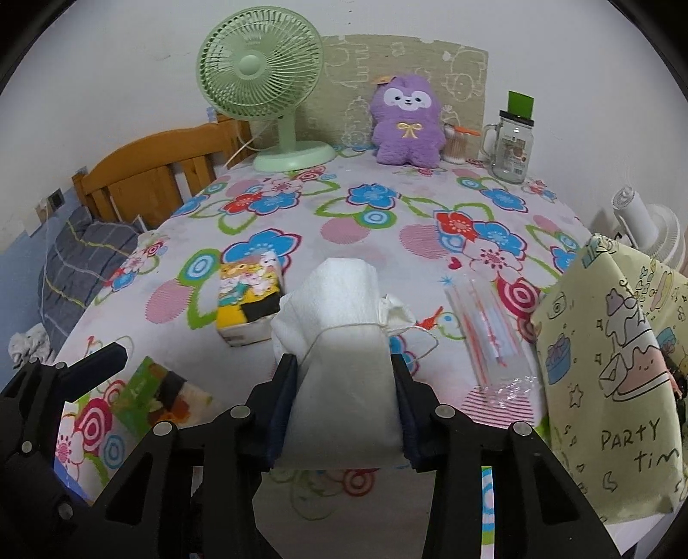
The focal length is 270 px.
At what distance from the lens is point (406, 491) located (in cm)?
11.1

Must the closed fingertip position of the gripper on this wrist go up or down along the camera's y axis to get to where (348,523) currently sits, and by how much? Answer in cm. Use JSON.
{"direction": "down", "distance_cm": 8.2}

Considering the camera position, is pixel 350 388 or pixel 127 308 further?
pixel 127 308

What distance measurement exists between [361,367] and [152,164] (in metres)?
0.896

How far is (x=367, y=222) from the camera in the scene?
11.57 inches

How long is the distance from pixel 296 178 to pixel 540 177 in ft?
1.971

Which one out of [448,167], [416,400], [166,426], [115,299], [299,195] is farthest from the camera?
[448,167]

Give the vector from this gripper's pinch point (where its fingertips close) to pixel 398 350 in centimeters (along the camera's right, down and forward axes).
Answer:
(3.8, 0.2, 4.7)

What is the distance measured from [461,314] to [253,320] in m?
0.150

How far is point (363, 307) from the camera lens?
0.102 metres

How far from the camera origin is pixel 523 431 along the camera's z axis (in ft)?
0.199

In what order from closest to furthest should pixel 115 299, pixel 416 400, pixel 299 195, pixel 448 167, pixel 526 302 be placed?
1. pixel 416 400
2. pixel 526 302
3. pixel 115 299
4. pixel 299 195
5. pixel 448 167

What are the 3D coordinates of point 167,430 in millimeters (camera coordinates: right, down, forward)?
(-55, 42, 62)

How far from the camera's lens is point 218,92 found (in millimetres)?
308

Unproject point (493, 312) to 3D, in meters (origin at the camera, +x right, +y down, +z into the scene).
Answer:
(0.107, 0.012, 0.165)

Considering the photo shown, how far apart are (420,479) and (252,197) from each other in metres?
0.398

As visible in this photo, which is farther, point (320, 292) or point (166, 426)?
point (320, 292)

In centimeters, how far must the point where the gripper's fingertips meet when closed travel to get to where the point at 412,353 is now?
6.5

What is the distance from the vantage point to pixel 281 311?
12.8 centimetres

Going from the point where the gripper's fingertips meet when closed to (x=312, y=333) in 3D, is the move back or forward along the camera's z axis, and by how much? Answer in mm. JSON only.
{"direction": "back", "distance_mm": 26}

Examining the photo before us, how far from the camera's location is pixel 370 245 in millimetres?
262

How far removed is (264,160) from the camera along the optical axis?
1.502 feet

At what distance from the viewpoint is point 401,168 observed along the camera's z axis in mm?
430

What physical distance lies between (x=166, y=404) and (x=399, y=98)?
1.831 feet

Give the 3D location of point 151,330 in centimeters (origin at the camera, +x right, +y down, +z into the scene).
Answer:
(-17.4, 3.2, 19.5)

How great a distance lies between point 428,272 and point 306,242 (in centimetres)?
12.7

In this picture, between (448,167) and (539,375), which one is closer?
(539,375)
